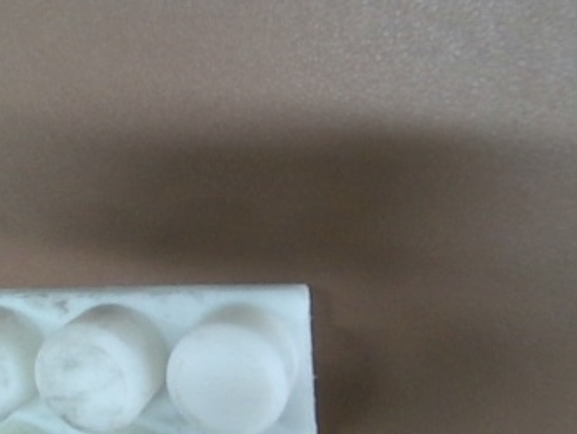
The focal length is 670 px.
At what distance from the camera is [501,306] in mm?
155

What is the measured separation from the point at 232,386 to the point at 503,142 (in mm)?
78

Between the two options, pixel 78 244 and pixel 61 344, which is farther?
pixel 78 244

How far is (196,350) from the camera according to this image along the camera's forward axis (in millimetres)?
140

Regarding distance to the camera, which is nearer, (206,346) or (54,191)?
(206,346)

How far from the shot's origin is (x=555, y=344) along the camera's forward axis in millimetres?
154

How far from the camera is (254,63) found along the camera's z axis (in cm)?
15.4

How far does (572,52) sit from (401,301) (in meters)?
0.064

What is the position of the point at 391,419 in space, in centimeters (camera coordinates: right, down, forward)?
(2.5, 5.0, 16.3)

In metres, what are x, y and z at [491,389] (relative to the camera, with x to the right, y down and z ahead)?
(0.048, 0.041, 0.158)

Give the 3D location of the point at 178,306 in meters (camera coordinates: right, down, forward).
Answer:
(-0.025, 0.021, 0.152)

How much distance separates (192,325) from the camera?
6.01 inches

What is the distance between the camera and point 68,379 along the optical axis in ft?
0.460

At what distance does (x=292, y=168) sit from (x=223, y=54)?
0.030 meters

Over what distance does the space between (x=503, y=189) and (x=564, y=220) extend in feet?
0.048

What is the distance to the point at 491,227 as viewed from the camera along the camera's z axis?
0.152 meters

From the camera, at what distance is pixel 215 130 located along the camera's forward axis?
0.516ft

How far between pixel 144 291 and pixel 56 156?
0.041 meters

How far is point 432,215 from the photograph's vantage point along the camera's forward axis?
0.154m

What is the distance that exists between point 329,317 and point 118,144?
0.066m

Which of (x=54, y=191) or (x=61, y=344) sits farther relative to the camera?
(x=54, y=191)
